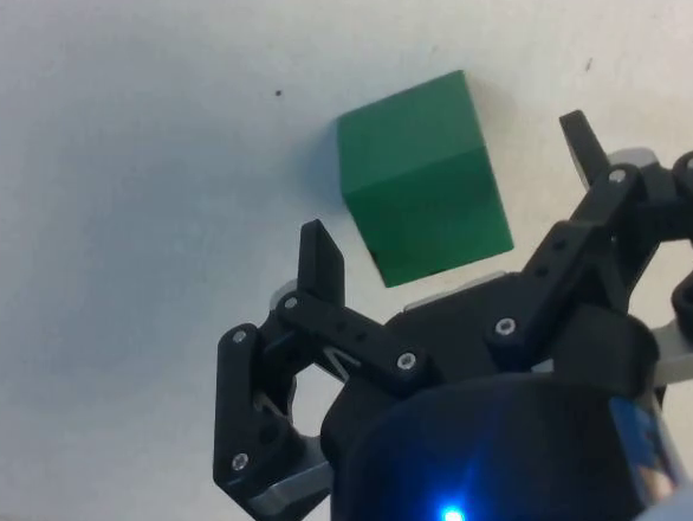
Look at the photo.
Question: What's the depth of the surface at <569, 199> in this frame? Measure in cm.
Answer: 30.8

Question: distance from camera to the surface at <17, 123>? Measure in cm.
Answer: 27.4

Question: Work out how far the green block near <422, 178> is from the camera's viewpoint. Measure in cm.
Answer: 23.3

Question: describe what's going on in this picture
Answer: a black robotic gripper is reaching over a pale, flat surface with its fingers apart. a green block sits just ahead of it, not yet gripped. the rest of the surface is mostly bare apart from a few small dark specks.

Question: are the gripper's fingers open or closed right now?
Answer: the gripper's fingers are open, spread well apart.

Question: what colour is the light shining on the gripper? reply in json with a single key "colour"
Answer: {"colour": "blue"}

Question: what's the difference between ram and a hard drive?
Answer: ram holds data temporarily while the computer is using it, whereas a hard drive keeps files even when the power is off.

